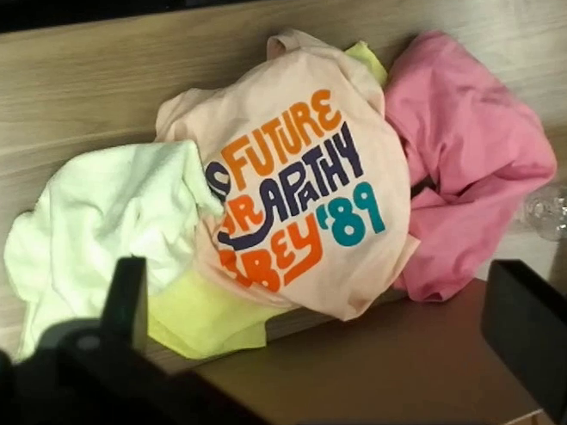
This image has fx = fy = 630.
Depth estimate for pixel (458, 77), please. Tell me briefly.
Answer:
The camera is separated from pixel (458, 77) by 673 millimetres.
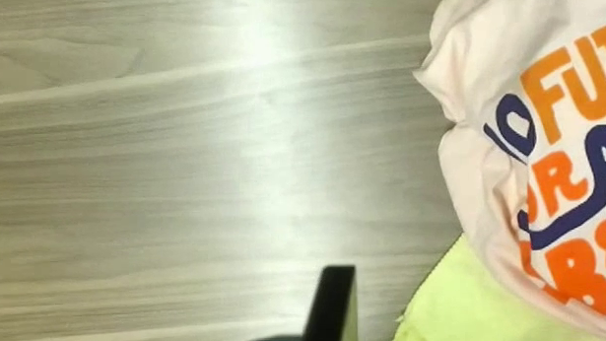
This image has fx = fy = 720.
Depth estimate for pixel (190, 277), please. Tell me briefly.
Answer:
The camera is separated from pixel (190, 277) by 513 millimetres.
